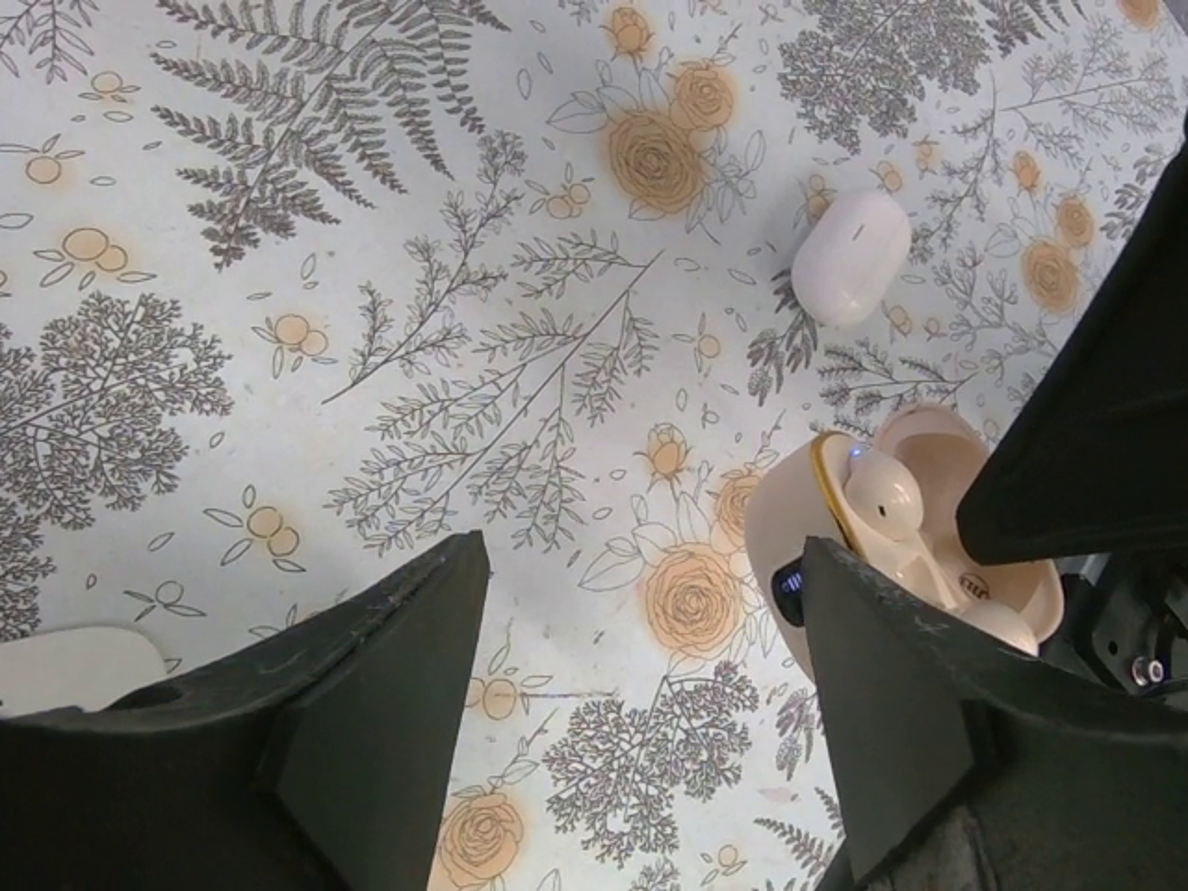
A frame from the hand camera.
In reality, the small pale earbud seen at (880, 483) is 2 centimeters wide.
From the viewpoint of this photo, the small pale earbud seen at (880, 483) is 15 centimeters away.
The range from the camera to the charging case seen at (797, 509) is 16 centimeters.
